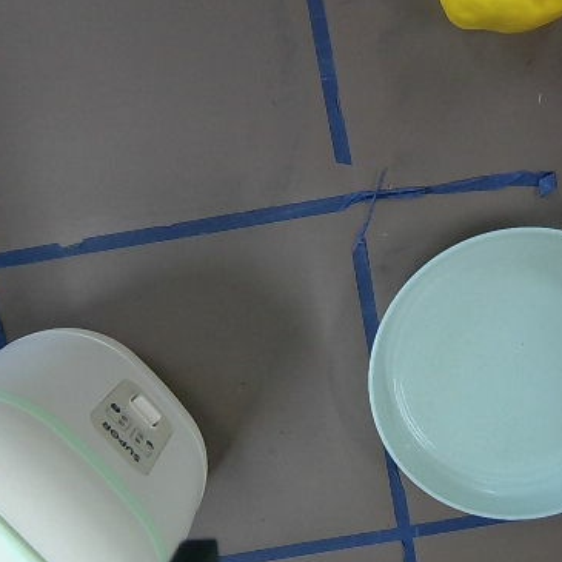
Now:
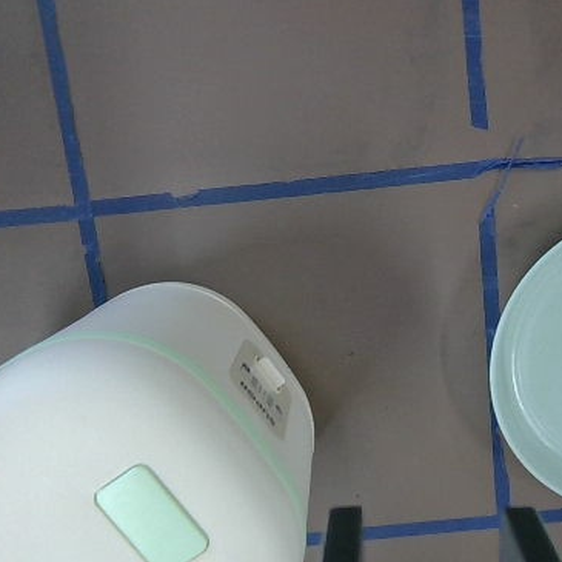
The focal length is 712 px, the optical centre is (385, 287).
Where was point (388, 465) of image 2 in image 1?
[289, 486]
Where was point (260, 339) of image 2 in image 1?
[145, 376]
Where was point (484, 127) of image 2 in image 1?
[347, 162]
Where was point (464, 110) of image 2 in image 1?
[326, 148]
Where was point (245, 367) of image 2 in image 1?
[114, 407]
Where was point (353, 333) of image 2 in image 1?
[242, 363]
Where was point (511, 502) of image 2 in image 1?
[410, 514]
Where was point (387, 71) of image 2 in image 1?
[250, 117]
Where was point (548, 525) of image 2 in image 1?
[447, 535]
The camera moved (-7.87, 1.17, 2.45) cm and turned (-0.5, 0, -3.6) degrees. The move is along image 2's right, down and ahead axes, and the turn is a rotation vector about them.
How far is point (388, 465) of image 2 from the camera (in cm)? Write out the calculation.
In image 1: (289, 486)
Lens distortion: small
Without the rotation = (289, 486) rotated by (0.5, 0, 3.6) degrees = (277, 473)
Parallax in x = 277 − 388 = -111 px
Pixels from centre = 277 − 385 = -108 px
Depth = (focal length × move right − pixels from centre × move ahead) / parallax = (712 × (-7.87) − (-108) × 2.45) / (-111) = (-5603.44 − (-264.6)) / (-111) = -5338.84 / (-111) = 48.1 cm
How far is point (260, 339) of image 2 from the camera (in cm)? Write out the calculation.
In image 1: (145, 376)
Lens distortion: small
Without the rotation = (145, 376) rotated by (0.5, 0, 3.6) degrees = (140, 354)
Parallax in x = 140 − 260 = -120 px
Pixels from centre = 140 − 385 = -245 px
Depth = (focal length × move right − pixels from centre × move ahead) / parallax = (712 × (-7.87) − (-245) × 2.45) / (-120) = (-5603.44 − (-600.25)) / (-120) = -5003.19 / (-120) = 41.7 cm
